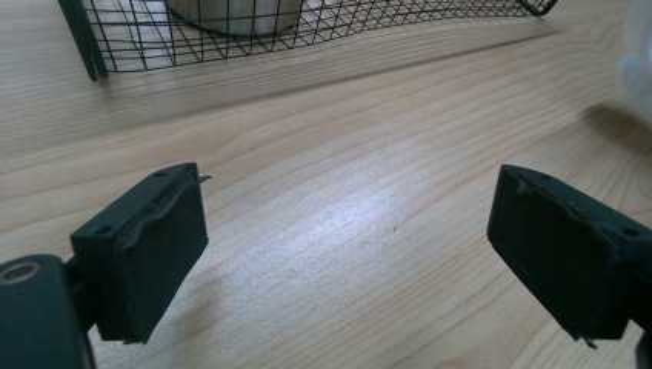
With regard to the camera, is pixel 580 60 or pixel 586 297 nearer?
pixel 586 297

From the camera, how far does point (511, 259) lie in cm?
9.2

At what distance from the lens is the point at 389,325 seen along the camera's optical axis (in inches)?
4.88

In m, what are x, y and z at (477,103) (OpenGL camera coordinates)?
(0.097, 0.052, -0.214)

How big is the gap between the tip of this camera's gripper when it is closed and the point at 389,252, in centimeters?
4.3

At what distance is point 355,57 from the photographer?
21.2 centimetres

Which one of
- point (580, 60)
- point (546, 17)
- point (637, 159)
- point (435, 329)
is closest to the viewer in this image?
point (435, 329)

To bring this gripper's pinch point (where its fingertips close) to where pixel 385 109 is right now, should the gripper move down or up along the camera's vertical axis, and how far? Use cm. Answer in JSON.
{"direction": "up", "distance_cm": 4.5}

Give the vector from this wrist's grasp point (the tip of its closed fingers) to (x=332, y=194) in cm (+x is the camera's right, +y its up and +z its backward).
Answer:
(-0.7, -0.2, -3.9)

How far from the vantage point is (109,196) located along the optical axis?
129 millimetres

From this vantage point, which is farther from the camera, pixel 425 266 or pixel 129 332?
pixel 425 266

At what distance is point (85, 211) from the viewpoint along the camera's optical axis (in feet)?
0.406

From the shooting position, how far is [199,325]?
0.111 metres

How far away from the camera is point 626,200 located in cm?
19.3

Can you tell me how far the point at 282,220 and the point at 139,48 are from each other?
0.124m

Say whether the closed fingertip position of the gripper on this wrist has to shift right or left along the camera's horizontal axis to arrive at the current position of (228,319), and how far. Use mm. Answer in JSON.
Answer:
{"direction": "left", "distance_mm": 43}

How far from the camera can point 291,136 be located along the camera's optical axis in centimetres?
16.5

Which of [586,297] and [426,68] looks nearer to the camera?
[586,297]

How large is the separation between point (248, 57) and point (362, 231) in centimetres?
12.0

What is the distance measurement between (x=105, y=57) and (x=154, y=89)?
0.030 m

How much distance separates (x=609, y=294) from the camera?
2.49 inches

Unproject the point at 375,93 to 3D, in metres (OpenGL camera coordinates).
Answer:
(0.029, 0.054, -0.197)

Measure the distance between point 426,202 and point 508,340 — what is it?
0.214 feet

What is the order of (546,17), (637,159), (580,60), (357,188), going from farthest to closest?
1. (546,17)
2. (580,60)
3. (637,159)
4. (357,188)

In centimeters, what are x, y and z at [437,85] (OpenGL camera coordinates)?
(7.2, 6.4, -21.5)

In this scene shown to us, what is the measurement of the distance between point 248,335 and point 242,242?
3.4 centimetres

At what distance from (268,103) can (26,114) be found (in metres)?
0.103
